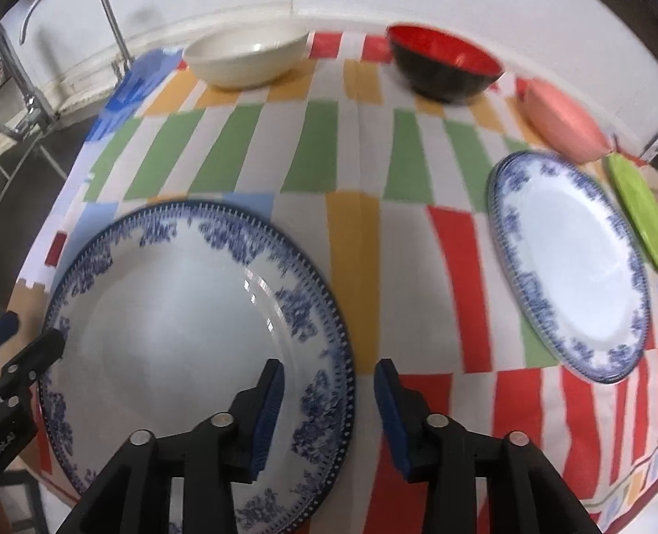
Seen from the camera, the surface at 568,362 lies at a depth of 13 centimeters.
In camera coordinates, the surface at 370,425 has a depth of 12 centimeters.
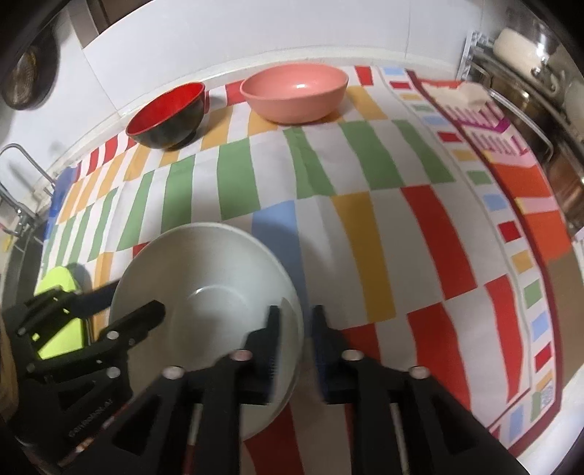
Seen from the camera, the surface at 256,416 lies at a depth of 9 centimeters.
In camera coordinates, the surface at 106,231 has a depth of 21 centimeters.
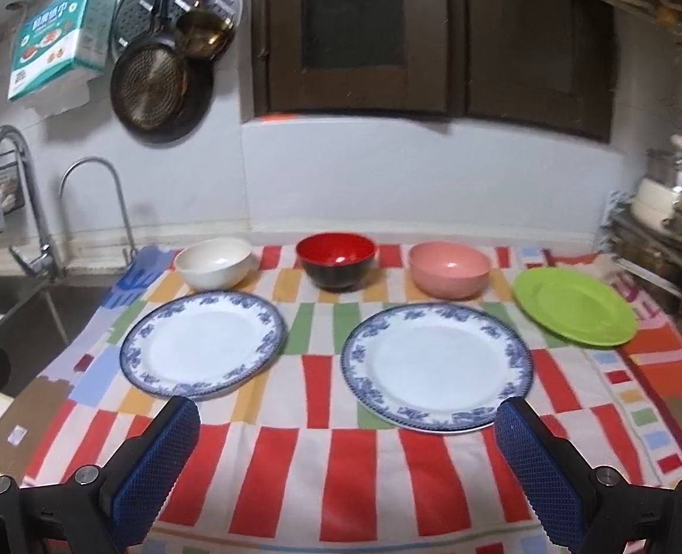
Seen from the camera, the surface at 423,300 lies at a depth of 51 centimeters.
In camera coordinates, the surface at 559,358 has a depth of 39 centimeters.
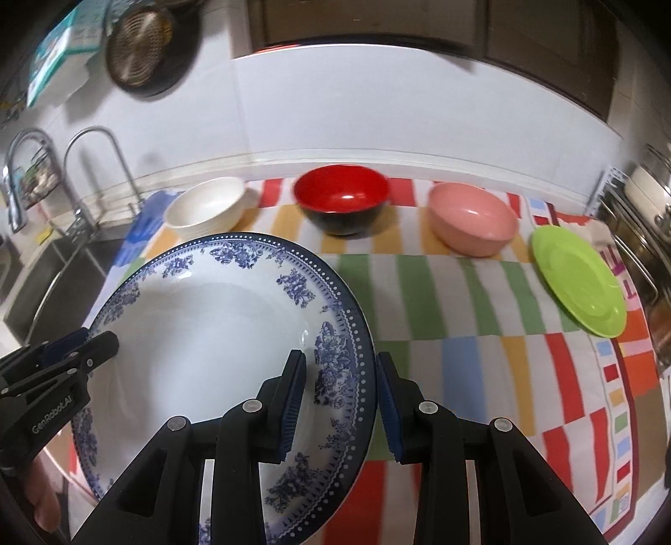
Seen from the camera, the surface at 168,111 lies at a depth of 31 centimeters.
In camera coordinates, the surface at 354,307 has a depth of 13 centimeters.
